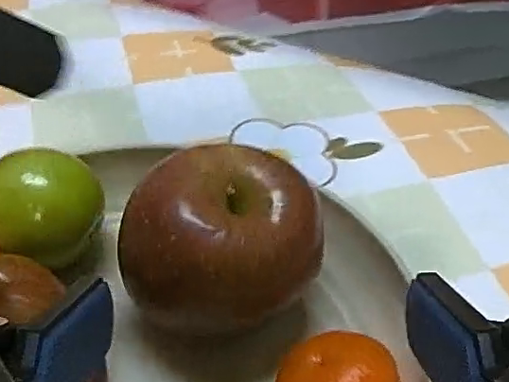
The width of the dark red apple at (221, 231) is 0.063 m.
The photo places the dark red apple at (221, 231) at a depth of 0.205 m.
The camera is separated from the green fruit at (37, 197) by 0.232 m.
